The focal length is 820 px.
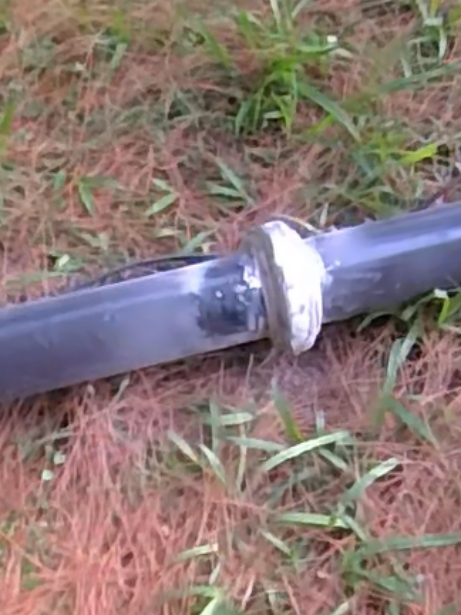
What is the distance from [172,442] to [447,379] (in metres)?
0.28

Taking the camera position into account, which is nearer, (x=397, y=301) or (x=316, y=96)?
(x=397, y=301)

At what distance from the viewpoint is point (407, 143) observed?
101.9 centimetres

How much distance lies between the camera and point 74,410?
2.763ft

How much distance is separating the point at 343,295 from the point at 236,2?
579 mm

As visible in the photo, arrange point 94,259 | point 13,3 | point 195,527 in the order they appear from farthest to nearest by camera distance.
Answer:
point 13,3 > point 94,259 > point 195,527

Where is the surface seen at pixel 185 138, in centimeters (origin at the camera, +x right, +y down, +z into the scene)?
(-5.7, -21.9, 105.8)

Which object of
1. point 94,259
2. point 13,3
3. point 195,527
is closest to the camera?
point 195,527

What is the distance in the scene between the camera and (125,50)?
1126 millimetres

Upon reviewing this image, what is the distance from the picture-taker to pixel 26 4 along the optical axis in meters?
1.17

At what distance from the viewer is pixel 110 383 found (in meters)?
0.86

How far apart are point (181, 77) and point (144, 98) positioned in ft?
0.19

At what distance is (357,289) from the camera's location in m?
0.80

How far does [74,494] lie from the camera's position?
2.672 ft

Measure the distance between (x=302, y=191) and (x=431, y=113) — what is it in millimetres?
210

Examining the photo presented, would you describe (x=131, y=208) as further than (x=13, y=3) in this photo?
No

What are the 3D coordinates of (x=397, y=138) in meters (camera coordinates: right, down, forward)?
(0.211, -0.214, 1.019)

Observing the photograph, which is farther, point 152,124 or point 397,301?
point 152,124

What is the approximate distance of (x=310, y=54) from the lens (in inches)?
40.04

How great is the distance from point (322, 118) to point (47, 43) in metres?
0.40

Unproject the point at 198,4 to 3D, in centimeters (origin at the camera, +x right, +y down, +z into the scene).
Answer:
(-4.7, -44.7, 119.6)

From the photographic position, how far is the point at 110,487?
2.669 ft
